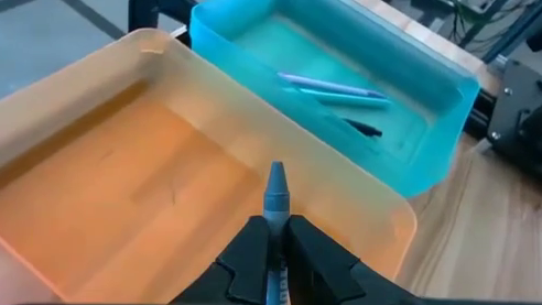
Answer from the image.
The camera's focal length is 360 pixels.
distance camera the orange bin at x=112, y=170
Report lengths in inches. Depth: 10.6 in.
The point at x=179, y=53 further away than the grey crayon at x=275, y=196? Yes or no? yes
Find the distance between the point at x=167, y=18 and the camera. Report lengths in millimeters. Approximately 378 mm.
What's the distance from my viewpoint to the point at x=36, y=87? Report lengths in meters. Somewhere near 0.229 m.
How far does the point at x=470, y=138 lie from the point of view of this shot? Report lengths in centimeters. 43.4 cm.
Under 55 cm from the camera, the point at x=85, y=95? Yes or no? yes
